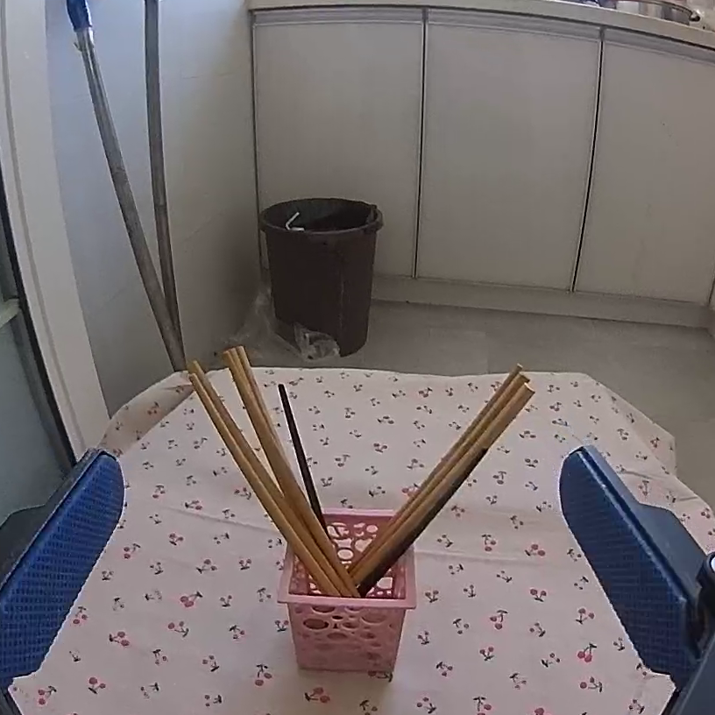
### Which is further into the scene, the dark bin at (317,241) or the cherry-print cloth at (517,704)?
the dark bin

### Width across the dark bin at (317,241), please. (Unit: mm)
217 millimetres

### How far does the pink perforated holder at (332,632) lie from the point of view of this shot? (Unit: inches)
11.1 inches

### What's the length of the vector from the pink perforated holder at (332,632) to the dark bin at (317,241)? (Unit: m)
0.818 metres

